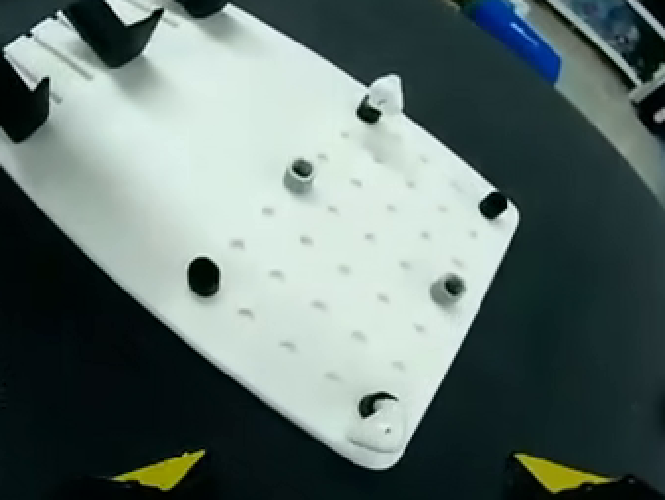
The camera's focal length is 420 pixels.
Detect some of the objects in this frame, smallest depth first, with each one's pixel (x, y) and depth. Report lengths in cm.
1. white plastic piece: [381, 431]; 11.9 cm
2. white plastic piece: [385, 93]; 16.7 cm

